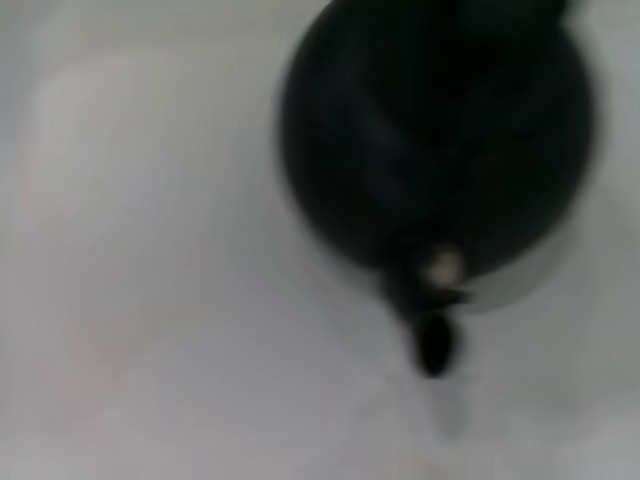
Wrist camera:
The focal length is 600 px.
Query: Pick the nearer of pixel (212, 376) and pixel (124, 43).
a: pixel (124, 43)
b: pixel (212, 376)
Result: b
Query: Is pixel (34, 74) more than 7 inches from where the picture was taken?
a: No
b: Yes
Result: b
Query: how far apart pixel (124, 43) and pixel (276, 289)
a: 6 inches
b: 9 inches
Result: a
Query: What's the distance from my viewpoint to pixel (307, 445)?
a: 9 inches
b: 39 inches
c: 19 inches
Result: a
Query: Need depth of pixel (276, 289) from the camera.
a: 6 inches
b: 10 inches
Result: b
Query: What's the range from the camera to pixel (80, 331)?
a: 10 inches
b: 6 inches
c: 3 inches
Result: a
